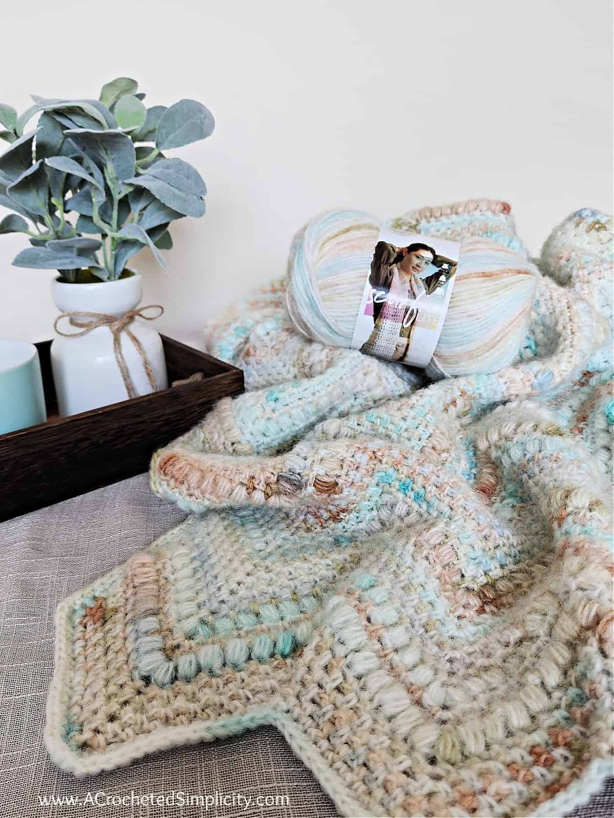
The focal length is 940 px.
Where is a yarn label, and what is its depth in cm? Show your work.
Pixel: (406, 297)
Edges: (388, 359), (422, 236)
Size in pixels = √((422 - 388)² + (359 - 236)²) = 128 px
Physical size ≈ 8.7 cm
Distance from the camera = focal length × physical size / size in pixels = 940 × 8.7 / 128 = 63.9 cm
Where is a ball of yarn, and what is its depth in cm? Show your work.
Pixel: (470, 300)
Edges: (289, 266), (532, 298)
Size in pixels = √((532 - 289)² + (298 - 266)²) = 245 px
Physical size ≈ 17.0 cm
Distance from the camera = focal length × physical size / size in pixels = 940 × 17.0 / 245 = 65.2 cm
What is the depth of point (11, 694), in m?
0.489
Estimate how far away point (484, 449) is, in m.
0.609
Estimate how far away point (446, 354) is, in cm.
65.7
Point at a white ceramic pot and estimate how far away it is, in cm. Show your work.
Pixel: (95, 348)
Edges: (95, 407), (108, 281)
Size in pixels = √((108 - 95)² + (407 - 281)²) = 127 px
Physical size ≈ 9.0 cm
Distance from the camera = focal length × physical size / size in pixels = 940 × 9.0 / 127 = 66.6 cm
